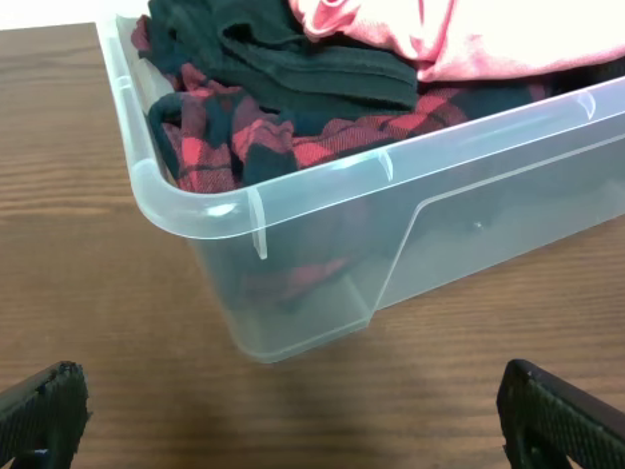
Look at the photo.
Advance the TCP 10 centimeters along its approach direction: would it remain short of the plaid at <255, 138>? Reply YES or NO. NO.
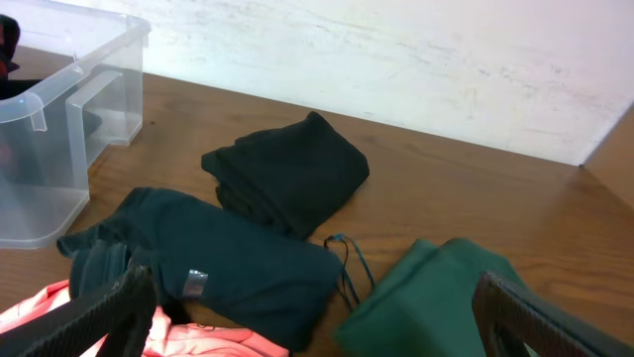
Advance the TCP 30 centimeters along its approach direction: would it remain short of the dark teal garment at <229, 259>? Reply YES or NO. NO.
